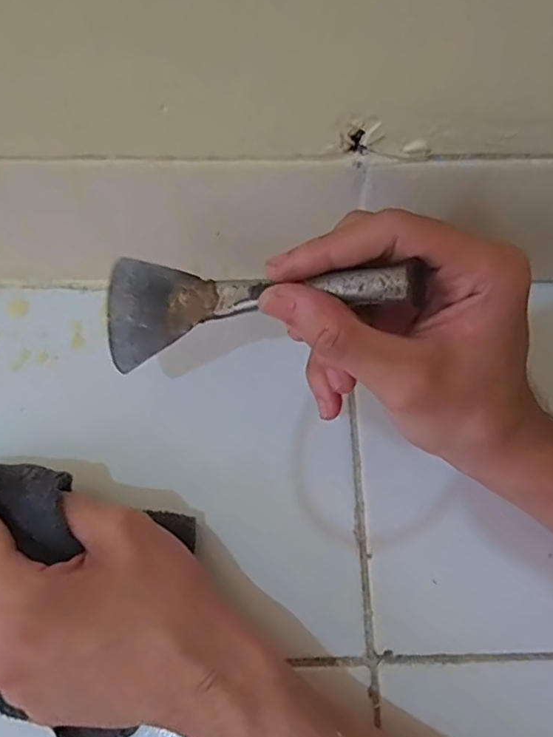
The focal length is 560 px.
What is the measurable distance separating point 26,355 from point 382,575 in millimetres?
230

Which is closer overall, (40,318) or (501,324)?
(501,324)

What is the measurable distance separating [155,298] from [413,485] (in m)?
0.158

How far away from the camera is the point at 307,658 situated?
259 millimetres

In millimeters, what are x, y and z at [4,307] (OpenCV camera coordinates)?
(-162, -36, 331)

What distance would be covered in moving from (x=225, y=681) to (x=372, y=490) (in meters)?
0.117

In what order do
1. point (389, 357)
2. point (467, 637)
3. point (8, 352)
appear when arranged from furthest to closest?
1. point (8, 352)
2. point (467, 637)
3. point (389, 357)

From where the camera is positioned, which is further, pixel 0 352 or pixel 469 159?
pixel 0 352

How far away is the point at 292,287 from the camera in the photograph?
20.1 cm

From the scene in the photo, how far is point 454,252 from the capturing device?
203 millimetres

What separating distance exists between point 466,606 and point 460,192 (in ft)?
0.642

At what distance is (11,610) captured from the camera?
0.661 ft

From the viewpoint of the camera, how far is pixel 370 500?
0.285 m

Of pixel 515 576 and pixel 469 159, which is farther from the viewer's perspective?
pixel 515 576

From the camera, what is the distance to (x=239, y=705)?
20.6 cm

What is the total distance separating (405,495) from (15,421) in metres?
0.213

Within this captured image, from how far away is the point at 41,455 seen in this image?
0.970 feet

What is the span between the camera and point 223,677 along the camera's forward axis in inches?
8.26

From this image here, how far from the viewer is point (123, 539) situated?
0.743 feet

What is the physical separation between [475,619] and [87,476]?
0.206 meters

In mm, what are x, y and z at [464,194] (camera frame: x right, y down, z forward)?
(86, -80, 255)

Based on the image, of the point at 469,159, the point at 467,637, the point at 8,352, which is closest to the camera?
the point at 469,159

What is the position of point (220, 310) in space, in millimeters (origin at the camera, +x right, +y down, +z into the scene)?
(-23, -24, 227)
